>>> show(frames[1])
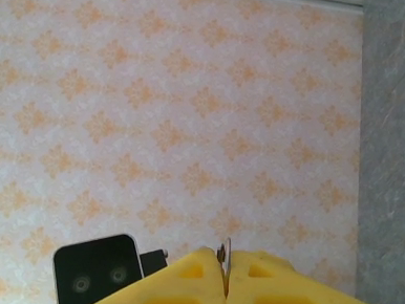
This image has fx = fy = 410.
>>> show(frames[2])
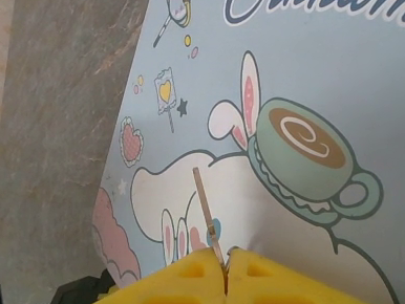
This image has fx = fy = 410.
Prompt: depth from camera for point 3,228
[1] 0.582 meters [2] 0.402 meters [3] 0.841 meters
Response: [1] 0.582 meters

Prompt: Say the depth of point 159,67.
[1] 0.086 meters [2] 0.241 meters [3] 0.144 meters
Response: [3] 0.144 meters

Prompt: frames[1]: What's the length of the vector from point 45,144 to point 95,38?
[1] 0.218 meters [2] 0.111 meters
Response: [1] 0.218 meters

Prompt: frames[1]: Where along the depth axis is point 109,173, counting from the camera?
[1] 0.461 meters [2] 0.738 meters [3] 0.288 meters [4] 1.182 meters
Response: [2] 0.738 meters

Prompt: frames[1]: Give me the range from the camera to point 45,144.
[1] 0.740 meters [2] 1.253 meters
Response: [1] 0.740 meters

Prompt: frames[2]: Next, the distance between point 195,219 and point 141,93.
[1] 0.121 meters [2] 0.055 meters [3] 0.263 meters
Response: [2] 0.055 meters

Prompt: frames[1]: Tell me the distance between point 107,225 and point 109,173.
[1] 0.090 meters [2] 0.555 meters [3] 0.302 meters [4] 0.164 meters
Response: [1] 0.090 meters

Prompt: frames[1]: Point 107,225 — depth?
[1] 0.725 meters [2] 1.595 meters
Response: [1] 0.725 meters

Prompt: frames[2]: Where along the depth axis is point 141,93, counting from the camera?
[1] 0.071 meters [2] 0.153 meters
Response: [2] 0.153 meters

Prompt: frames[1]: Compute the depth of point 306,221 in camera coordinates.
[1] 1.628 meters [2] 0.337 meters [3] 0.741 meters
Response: [3] 0.741 meters

